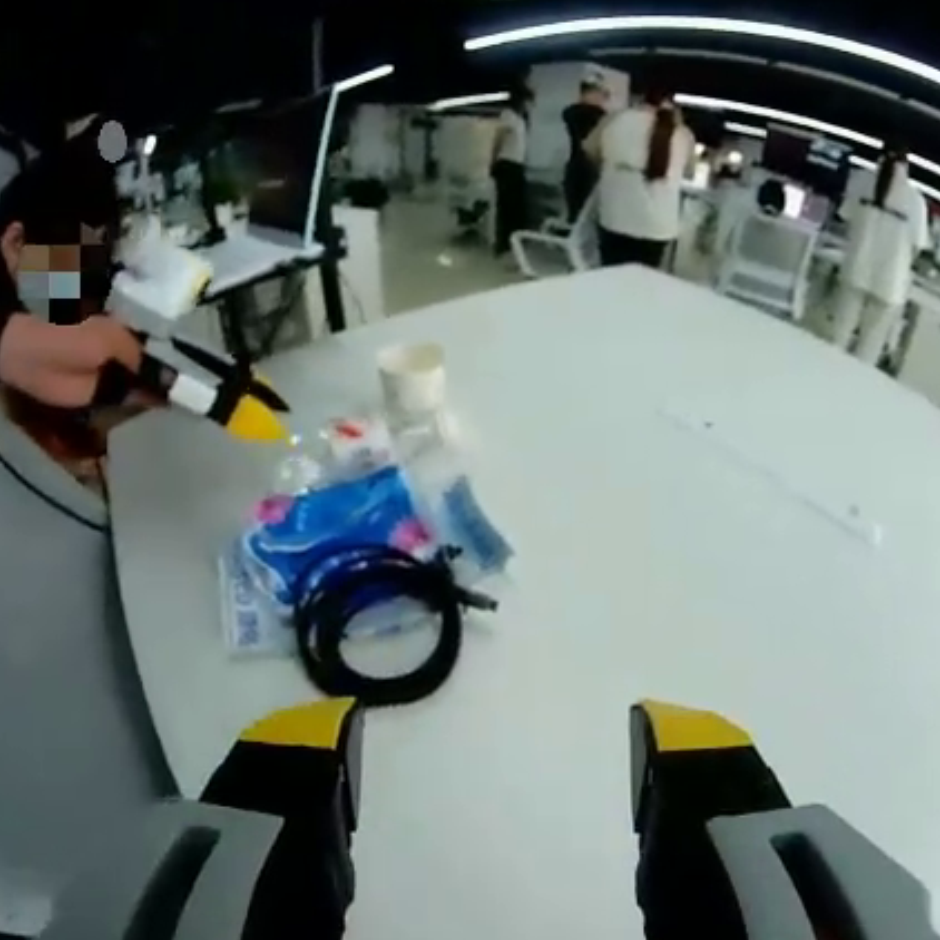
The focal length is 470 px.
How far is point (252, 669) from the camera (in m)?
0.269
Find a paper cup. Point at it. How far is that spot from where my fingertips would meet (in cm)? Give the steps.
Where the fingertips would meet: pixel (522, 672), depth ≈ 12.8 cm
Paper cup: pixel (415, 384), depth ≈ 41.3 cm
Forward = object depth − fingertip depth = 41.3 − 12.8 = 28.5 cm
Right of the fingertips ≈ -7.2 cm
Down from the fingertips ≈ -14.1 cm
Straight-line distance = √(forward² + right² + down²) = √(28.5² + (-7.2)² + (-14.1)²) = 32.6 cm
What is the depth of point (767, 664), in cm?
26.9
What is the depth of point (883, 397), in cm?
60.1
